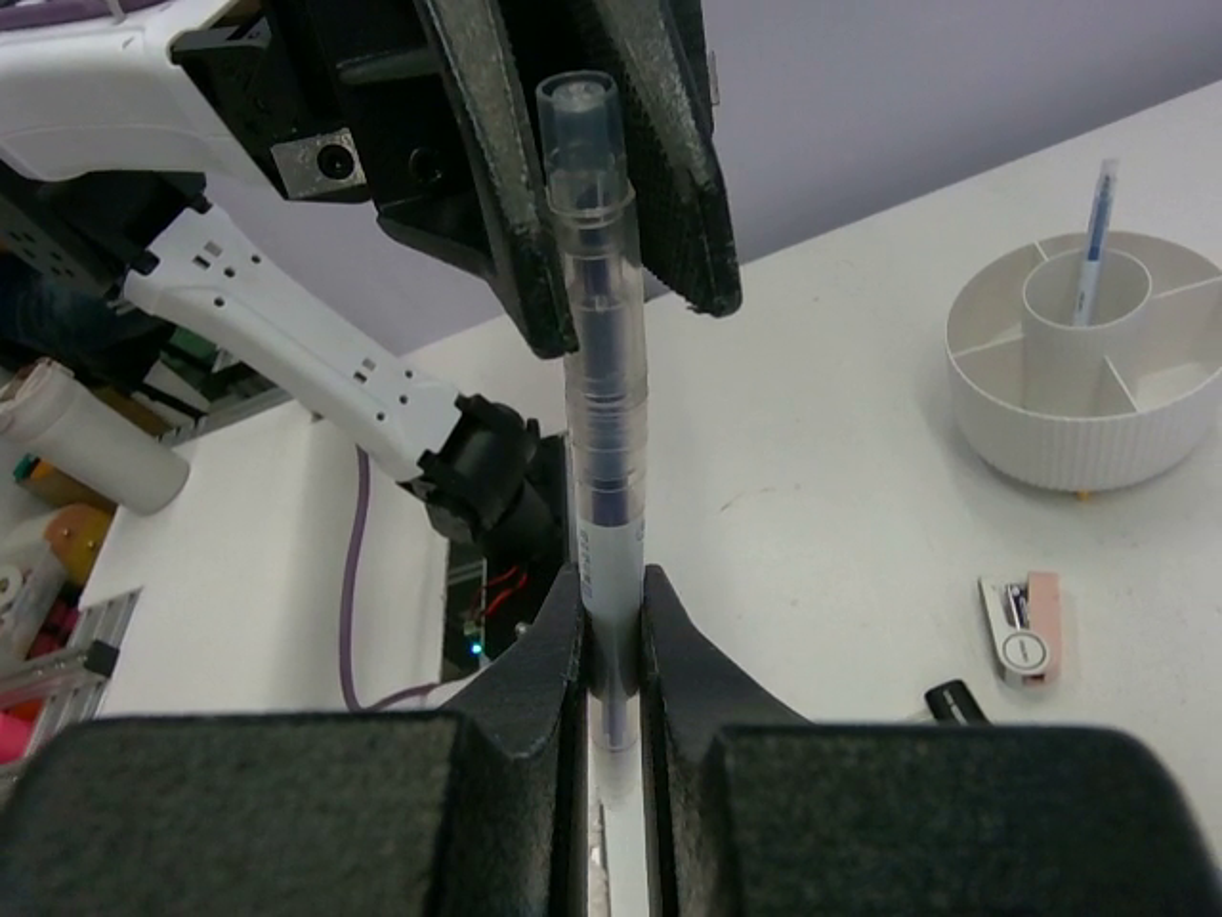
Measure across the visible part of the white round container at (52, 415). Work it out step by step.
Actual size: about 7.7 cm
Opposite edges: (71, 474), (109, 409)
Size in the image = sqrt((109 - 71)^2 + (474 - 409)^2) = 75 px
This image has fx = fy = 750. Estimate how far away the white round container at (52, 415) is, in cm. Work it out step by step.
Depth = focal length * actual size / size in the image = 750 * 7.7 / 75 = 77.0 cm
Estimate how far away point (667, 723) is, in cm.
7.5
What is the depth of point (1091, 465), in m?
0.419
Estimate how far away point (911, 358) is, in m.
0.573
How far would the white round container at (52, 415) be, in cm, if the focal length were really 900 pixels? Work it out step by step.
Depth = focal length * actual size / size in the image = 900 * 7.7 / 75 = 92.4 cm
